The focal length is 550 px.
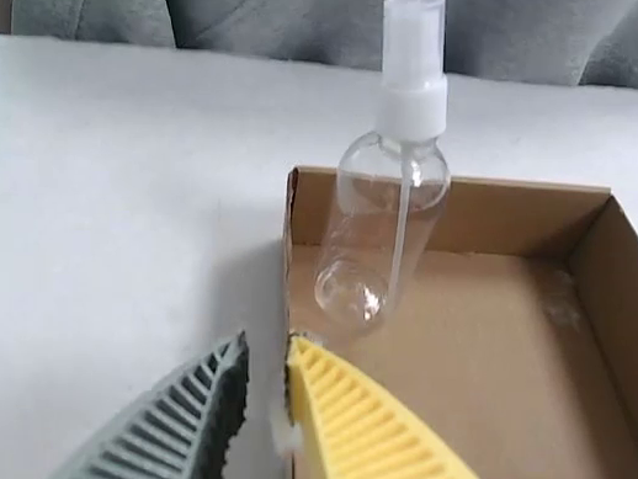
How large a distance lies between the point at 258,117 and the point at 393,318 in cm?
16.1

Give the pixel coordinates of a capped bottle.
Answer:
(382, 202)

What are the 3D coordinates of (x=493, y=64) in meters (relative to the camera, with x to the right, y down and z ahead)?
(0.138, -0.138, 0.448)

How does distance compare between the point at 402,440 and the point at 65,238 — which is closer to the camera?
the point at 402,440

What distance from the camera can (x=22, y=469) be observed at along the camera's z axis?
0.214 meters

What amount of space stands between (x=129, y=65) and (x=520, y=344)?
0.305 metres

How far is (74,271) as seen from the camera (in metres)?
0.268

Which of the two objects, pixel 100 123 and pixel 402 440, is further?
pixel 100 123

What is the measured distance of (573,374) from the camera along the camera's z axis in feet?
0.902

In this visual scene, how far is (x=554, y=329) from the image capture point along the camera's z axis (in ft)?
0.954

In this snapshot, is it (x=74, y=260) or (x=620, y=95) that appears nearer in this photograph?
(x=74, y=260)

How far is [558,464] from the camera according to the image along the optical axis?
246 mm

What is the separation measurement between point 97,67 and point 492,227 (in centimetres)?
27.9

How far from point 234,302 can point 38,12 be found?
29.8 centimetres

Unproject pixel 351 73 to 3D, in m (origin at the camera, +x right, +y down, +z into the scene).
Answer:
(0.023, -0.120, 0.403)

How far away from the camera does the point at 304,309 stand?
0.281 meters

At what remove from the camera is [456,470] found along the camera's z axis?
8.9 cm

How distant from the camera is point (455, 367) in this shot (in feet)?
0.887
